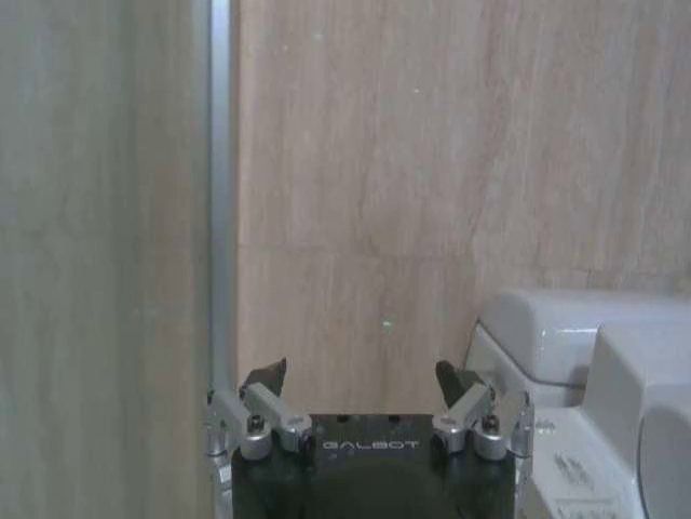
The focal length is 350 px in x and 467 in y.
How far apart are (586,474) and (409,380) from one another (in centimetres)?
29.2

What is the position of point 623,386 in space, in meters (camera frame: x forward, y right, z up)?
(0.318, 0.247, -0.081)

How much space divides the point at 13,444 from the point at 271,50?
1.758ft

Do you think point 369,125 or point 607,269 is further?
point 607,269

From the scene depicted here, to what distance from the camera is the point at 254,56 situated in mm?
482

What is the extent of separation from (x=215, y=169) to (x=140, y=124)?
9.8 cm

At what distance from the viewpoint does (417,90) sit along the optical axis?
508mm

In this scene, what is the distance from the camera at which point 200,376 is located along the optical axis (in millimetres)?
487

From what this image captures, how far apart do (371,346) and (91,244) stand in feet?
1.330

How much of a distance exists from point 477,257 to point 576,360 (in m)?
0.194

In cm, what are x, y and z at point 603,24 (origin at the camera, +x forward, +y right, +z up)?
(52.2, 37.6, 27.4)

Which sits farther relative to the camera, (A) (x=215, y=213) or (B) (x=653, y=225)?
(B) (x=653, y=225)

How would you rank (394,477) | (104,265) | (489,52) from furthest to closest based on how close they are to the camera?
(489,52) → (104,265) → (394,477)

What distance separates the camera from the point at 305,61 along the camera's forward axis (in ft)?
1.601

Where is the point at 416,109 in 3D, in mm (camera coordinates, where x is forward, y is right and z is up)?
(513, 94, 174)

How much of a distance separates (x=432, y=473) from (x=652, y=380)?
0.294 meters

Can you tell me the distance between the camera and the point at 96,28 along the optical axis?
1.401 ft

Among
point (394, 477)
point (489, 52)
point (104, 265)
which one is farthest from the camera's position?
point (489, 52)

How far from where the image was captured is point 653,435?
0.289 m

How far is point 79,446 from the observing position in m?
0.483

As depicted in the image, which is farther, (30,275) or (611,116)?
(611,116)

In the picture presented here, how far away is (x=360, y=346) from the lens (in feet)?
1.832

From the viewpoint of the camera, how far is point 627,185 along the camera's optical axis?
22.47 inches
